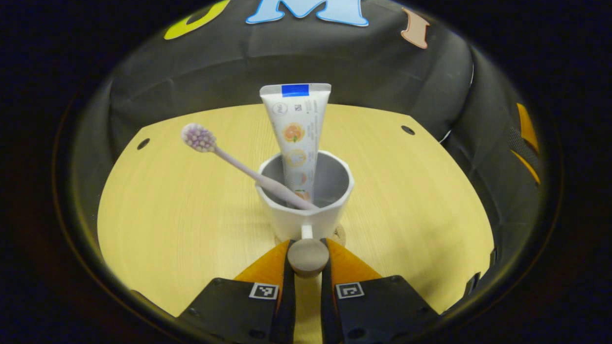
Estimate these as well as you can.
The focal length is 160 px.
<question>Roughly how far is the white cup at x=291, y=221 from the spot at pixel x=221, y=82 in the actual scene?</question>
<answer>20.1 inches</answer>
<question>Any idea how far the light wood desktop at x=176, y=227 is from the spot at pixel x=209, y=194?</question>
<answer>3.6 inches</answer>
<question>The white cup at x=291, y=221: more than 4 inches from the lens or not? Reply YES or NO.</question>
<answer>YES</answer>
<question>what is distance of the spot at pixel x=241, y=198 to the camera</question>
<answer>9.0 inches</answer>
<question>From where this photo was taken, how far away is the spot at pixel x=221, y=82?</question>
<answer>14.4 inches</answer>
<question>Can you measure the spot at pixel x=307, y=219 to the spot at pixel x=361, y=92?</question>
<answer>20.8 inches</answer>
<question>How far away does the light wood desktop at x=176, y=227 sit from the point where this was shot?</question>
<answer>6.8 inches</answer>
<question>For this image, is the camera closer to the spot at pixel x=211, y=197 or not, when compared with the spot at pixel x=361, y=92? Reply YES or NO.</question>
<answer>YES</answer>
